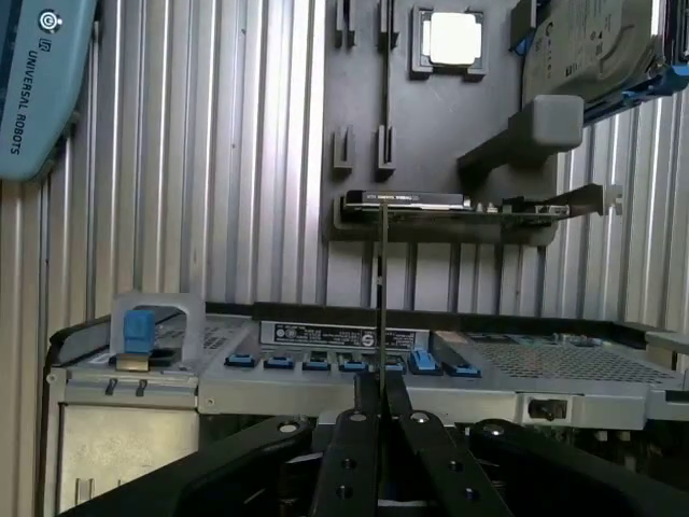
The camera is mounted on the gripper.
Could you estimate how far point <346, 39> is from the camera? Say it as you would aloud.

thirty-six centimetres

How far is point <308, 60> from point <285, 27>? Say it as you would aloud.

four centimetres

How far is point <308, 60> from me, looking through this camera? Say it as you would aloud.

thirty-seven centimetres

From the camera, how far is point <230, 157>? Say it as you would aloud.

thirty-seven centimetres

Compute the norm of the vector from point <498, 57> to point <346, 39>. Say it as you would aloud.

thirteen centimetres

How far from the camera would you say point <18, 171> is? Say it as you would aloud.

thirty-two centimetres

